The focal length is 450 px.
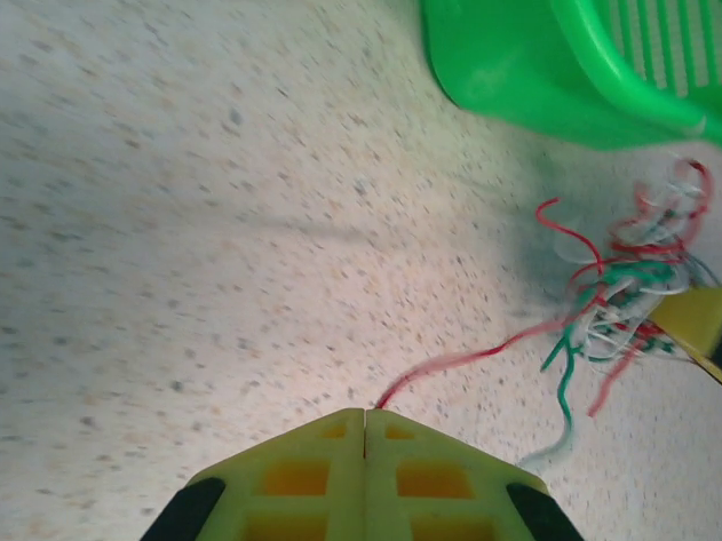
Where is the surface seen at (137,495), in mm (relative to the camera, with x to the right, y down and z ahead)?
(-72, 73, 142)

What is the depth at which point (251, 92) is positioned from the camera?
7.17 inches

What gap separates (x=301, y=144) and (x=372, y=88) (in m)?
0.056

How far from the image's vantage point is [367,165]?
0.702 feet

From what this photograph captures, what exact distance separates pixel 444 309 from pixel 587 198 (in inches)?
7.17

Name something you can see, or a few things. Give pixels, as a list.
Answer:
- single red wire [474,356]

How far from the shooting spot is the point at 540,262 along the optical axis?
29.0 cm

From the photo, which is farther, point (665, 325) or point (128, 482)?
point (665, 325)

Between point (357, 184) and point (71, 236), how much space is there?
118 millimetres

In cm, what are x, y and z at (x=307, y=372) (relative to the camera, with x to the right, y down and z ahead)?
(-2.2, 4.2, 18.3)

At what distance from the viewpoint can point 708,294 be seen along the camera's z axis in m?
0.206

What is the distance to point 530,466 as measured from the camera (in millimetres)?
260

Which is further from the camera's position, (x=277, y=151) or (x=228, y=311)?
(x=277, y=151)

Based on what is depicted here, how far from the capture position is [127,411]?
14.3cm

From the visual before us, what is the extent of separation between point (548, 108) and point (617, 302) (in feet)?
0.350

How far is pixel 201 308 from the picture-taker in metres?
0.161

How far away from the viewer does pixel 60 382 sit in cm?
13.4

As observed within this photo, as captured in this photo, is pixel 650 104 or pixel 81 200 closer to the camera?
pixel 81 200
